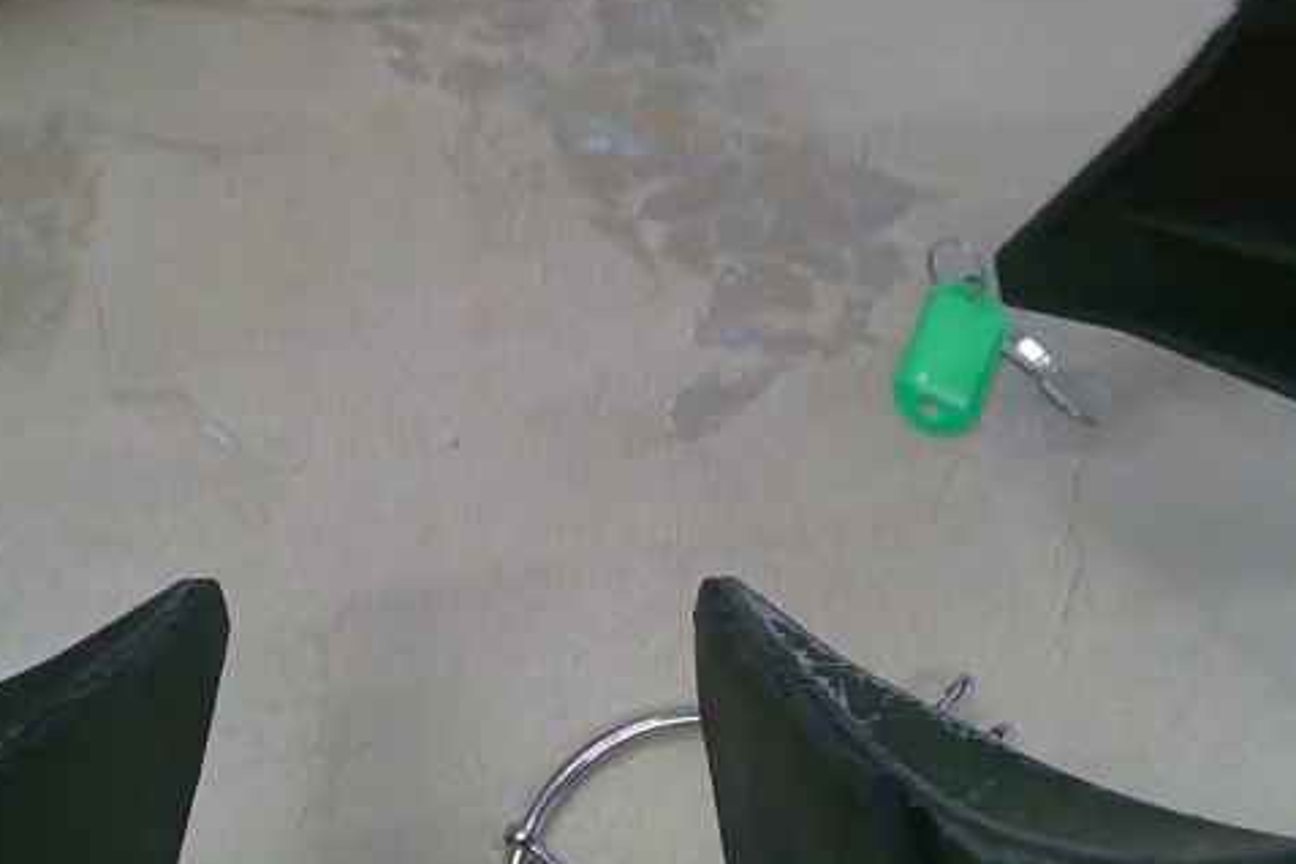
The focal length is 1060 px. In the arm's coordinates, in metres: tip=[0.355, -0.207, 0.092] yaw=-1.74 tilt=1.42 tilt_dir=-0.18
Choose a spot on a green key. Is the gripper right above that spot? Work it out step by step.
Green key: at (952, 354)
Going straight down, the gripper lands at: (438, 756)
Error right in the image ≈ 0.127 m
Error up in the image ≈ 0.102 m
Image right, in the arm's axes = (cos(yaw), sin(yaw)) = (cos(-1.74), sin(-1.74)) = (-0.168, -0.986)
Image up, in the arm's axes = (-sin(yaw), cos(yaw)) = (0.986, -0.168)
Move = error right × image right + error up × image up = 0.127 × (-0.168, -0.986) + 0.102 × (0.986, -0.168) = (0.079, -0.142) m
New position = tip + move = (0.355, -0.207) + (0.079, -0.142) = (0.434, -0.349) m
Distance to move = √(0.079² + (-0.142)²) = 0.162 m
Lined up (within 0.02 m)? 0.162 ≥ 0.02, so no
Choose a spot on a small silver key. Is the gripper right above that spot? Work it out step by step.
Small silver key: at (1025, 349)
Going straight down, the gripper lands at: (438, 756)
Error right in the image ≈ 0.151 m
Error up in the image ≈ 0.109 m
Image right, in the arm's axes = (cos(yaw), sin(yaw)) = (cos(-1.74), sin(-1.74)) = (-0.168, -0.986)
Image up, in the arm's axes = (-sin(yaw), cos(yaw)) = (0.986, -0.168)
Move = error right × image right + error up × image up = 0.151 × (-0.168, -0.986) + 0.109 × (0.986, -0.168) = (0.082, -0.167) m
New position = tip + move = (0.355, -0.207) + (0.082, -0.167) = (0.437, -0.374) m
Distance to move = √(0.082² + (-0.167)²) = 0.186 m
Lined up (within 0.02 m)? 0.186 ≥ 0.02, so no
